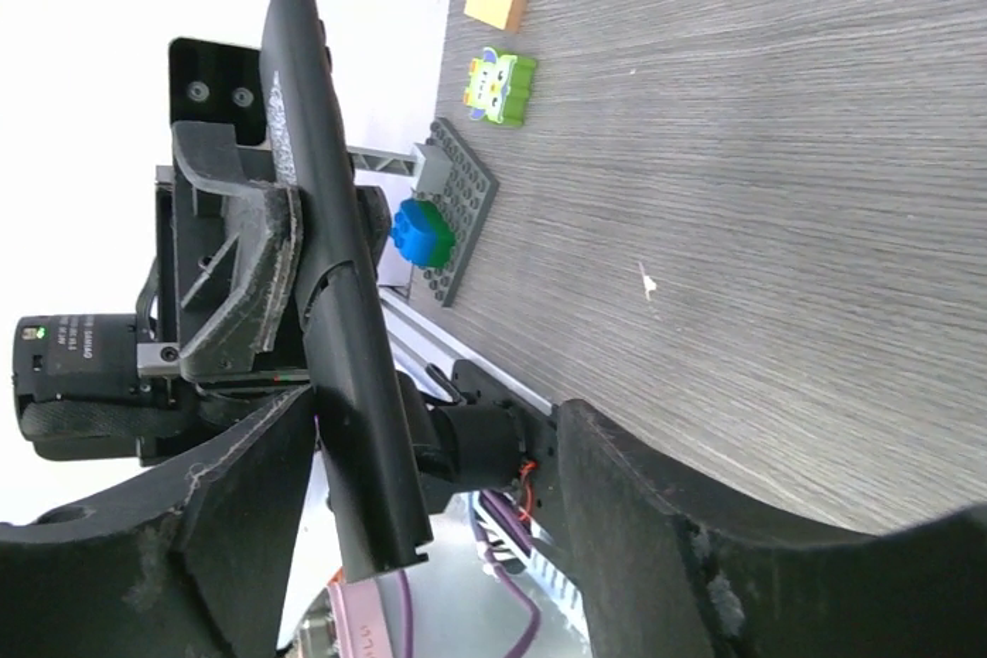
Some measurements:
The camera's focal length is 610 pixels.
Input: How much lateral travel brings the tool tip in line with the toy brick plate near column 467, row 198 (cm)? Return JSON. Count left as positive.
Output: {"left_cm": -1.8}
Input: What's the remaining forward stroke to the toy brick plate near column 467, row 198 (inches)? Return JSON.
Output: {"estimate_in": 13.3}
